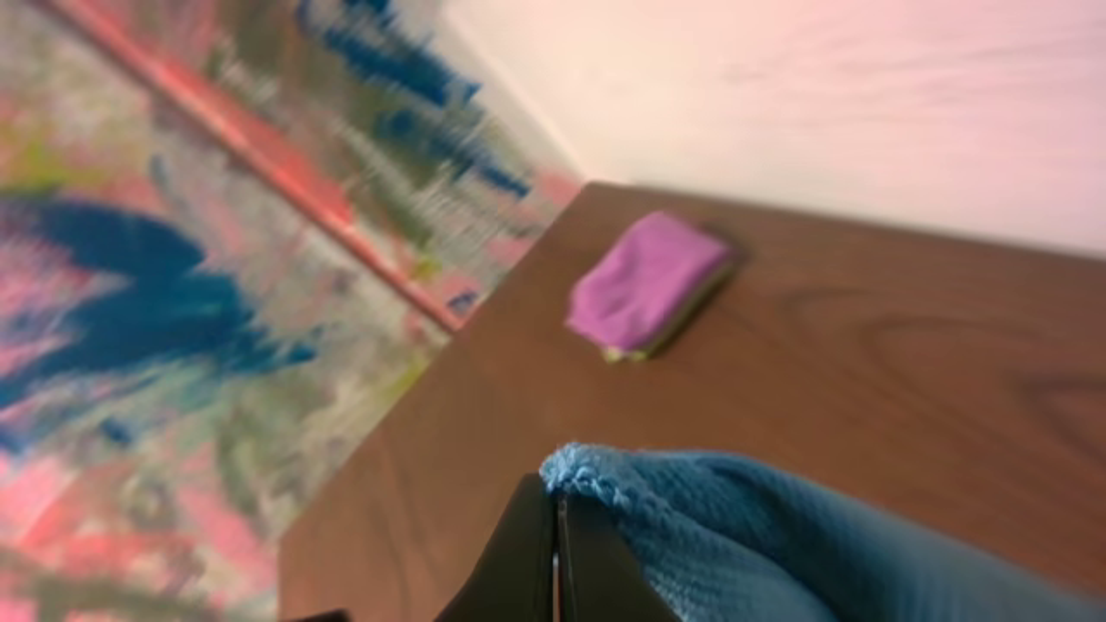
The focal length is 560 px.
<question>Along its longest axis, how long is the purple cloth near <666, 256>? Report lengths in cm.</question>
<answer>Roughly 16.6 centimetres</answer>
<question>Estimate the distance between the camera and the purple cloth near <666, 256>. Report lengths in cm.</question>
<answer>Roughly 60.4 centimetres</answer>
